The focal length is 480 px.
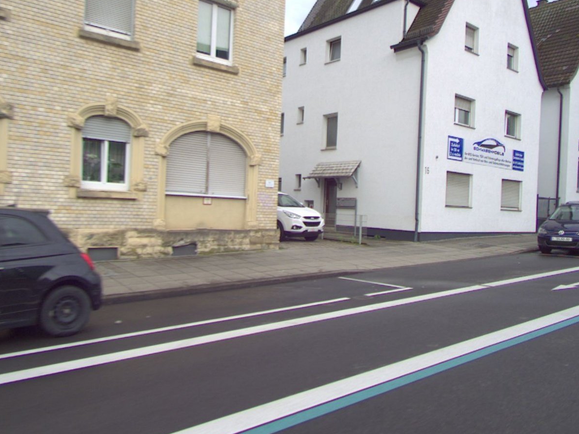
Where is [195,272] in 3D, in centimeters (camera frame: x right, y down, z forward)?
(-191, 108, 974)

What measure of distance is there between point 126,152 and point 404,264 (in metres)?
7.41

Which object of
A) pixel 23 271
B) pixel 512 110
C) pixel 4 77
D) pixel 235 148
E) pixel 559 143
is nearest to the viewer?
pixel 23 271

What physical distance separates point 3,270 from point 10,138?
17.3ft

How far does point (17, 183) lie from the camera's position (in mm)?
9317

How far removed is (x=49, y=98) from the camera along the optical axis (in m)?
9.63

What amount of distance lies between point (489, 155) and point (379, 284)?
13.6 m

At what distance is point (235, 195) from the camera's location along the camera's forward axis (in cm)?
1298

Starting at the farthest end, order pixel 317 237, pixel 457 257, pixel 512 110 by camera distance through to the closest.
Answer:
pixel 512 110 → pixel 317 237 → pixel 457 257

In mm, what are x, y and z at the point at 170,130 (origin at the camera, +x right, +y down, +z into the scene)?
(-2864, -2006, 11464)

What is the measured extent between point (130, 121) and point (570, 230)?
544 inches

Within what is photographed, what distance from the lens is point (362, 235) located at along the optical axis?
16.4 meters

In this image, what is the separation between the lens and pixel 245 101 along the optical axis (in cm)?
1281

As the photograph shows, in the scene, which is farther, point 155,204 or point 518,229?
point 518,229

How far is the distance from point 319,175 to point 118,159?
37.0ft

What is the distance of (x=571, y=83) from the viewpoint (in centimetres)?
2662

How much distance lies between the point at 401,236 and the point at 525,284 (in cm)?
918

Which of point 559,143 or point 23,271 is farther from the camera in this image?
point 559,143

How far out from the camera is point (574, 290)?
8909 millimetres

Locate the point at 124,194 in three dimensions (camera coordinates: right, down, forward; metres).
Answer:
(-3.73, -0.49, 10.69)

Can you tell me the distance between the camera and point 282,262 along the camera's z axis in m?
11.4

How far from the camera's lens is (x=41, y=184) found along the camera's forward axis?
963cm

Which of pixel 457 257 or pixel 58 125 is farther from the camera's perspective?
pixel 457 257
